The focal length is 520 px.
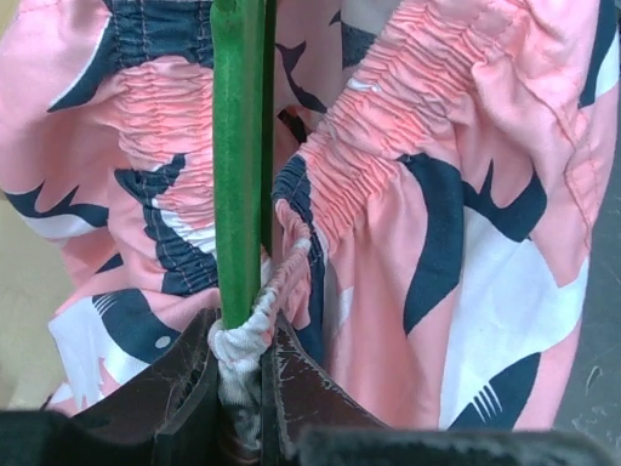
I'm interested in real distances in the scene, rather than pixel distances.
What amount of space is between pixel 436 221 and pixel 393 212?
1.2 cm

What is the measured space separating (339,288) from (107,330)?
0.225 feet

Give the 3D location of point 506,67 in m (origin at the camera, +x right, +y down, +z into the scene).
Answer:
(0.050, -0.042, 0.137)

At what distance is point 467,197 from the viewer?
153 mm

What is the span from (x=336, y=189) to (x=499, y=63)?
2.12 inches

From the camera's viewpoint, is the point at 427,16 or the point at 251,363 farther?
the point at 427,16

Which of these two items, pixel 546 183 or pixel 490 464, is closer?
pixel 490 464

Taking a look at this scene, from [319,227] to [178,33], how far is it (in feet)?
0.21

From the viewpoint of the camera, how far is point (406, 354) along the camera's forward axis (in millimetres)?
151

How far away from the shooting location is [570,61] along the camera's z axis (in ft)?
0.43

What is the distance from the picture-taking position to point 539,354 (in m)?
0.17

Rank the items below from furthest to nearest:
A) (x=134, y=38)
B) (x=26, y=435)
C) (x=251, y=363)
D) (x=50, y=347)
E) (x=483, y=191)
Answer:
1. (x=50, y=347)
2. (x=483, y=191)
3. (x=134, y=38)
4. (x=251, y=363)
5. (x=26, y=435)

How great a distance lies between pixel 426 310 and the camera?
0.490 feet

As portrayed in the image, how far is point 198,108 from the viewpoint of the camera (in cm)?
13.3

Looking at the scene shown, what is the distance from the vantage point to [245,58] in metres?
0.10

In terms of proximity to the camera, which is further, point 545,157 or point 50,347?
point 50,347

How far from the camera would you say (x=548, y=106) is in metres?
0.13

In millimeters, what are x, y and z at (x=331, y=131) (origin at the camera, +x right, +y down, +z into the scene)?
(6, -29, 152)

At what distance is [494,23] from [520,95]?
0.063ft

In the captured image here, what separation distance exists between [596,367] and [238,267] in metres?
0.41

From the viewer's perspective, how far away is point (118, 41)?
0.411 ft

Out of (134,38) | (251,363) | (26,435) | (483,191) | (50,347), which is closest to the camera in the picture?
(26,435)

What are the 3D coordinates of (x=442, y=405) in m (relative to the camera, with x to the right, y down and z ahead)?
(0.039, 0.052, 0.161)
